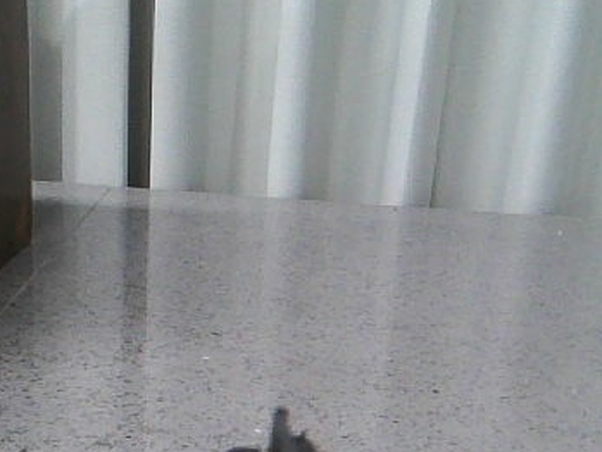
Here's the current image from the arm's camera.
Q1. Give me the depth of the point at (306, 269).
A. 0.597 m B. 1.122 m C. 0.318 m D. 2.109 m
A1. A

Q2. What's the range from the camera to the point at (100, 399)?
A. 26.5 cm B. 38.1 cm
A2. B

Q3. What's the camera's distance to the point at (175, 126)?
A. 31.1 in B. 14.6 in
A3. A

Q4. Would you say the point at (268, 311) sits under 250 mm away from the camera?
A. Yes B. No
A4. B

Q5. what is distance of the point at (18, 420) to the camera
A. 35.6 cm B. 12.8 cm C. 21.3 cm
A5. A

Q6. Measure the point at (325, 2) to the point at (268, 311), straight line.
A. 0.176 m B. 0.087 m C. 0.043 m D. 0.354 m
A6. D

